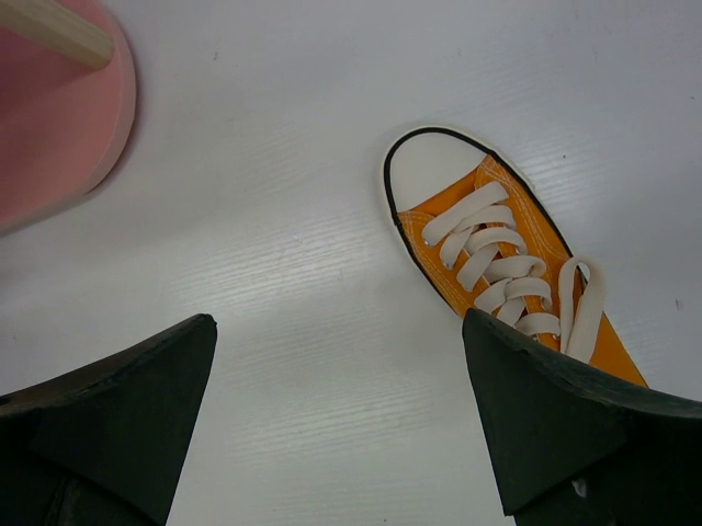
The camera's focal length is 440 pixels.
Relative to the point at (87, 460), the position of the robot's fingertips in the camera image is higher.
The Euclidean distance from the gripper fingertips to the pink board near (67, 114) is 12 inches.
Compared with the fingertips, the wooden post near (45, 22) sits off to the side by 7 inches to the left.
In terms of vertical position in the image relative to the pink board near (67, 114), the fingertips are further down.
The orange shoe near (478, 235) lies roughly 5 inches from the fingertips.
